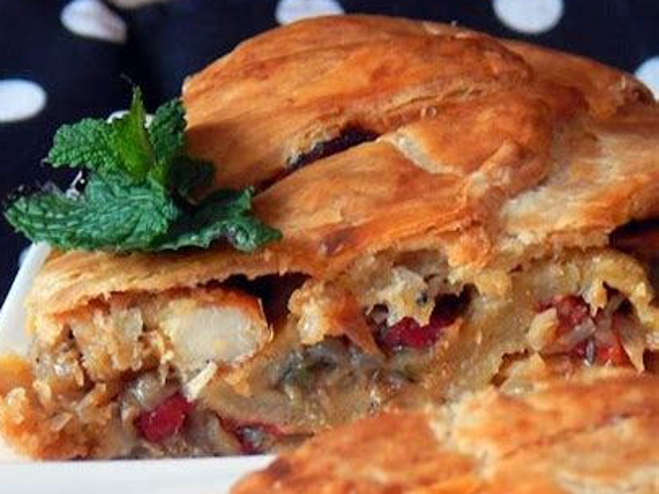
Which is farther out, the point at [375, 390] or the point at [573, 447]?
point at [375, 390]
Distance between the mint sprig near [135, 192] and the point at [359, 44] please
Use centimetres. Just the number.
8.3
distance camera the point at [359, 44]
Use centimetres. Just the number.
50.9
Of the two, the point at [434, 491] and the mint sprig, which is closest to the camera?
point at [434, 491]
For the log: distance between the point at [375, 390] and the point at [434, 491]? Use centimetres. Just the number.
13.2
